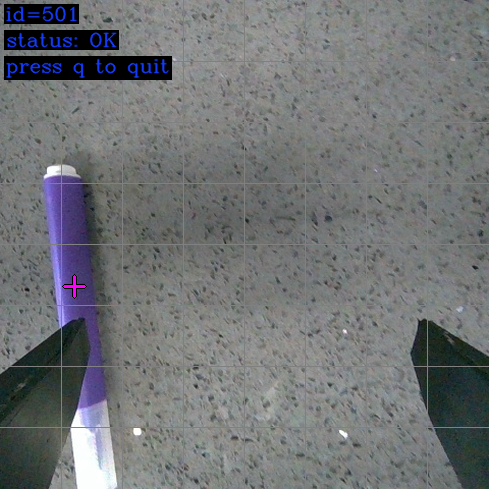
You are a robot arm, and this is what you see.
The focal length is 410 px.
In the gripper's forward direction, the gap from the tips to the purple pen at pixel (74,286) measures 6 cm.
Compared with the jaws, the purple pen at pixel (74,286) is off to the left.
